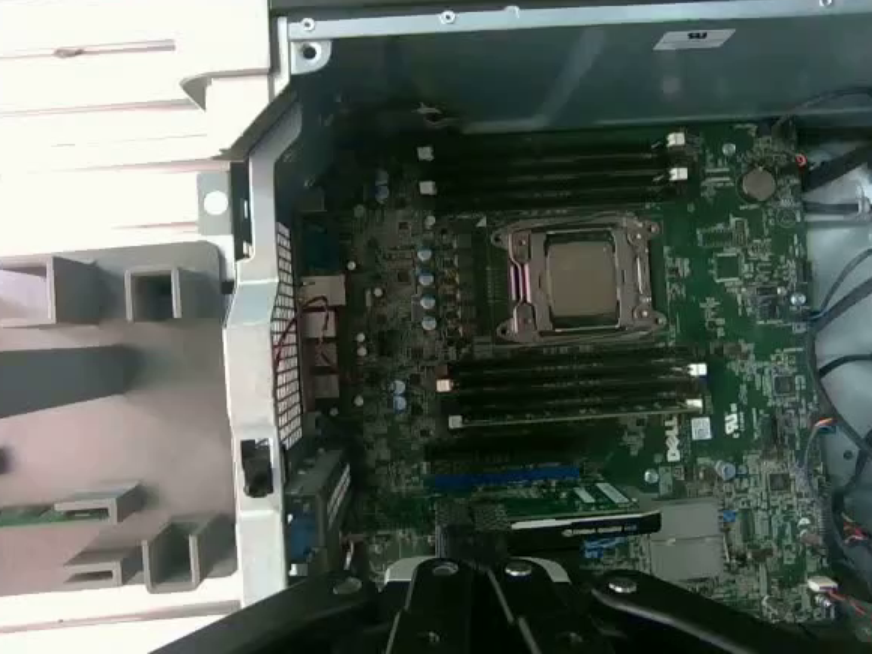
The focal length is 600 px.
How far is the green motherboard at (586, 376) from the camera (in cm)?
36.4
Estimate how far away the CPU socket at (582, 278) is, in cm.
36.3
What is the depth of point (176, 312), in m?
0.33
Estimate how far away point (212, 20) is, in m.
0.21
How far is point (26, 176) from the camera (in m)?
0.37
